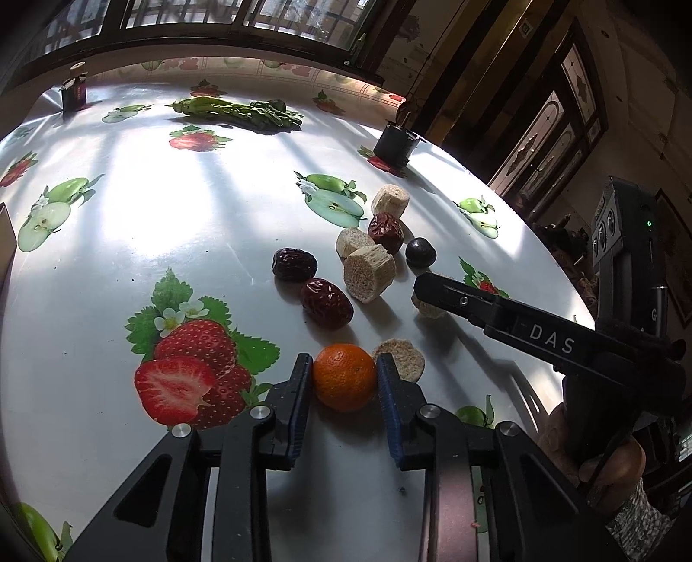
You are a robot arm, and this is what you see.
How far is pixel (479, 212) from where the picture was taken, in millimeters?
About 384 mm.
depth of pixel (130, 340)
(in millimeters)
About 98 mm.
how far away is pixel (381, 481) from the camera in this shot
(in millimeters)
About 105 mm.
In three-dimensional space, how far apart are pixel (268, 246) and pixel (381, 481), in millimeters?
About 157 mm.
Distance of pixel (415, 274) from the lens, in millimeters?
About 218 mm.
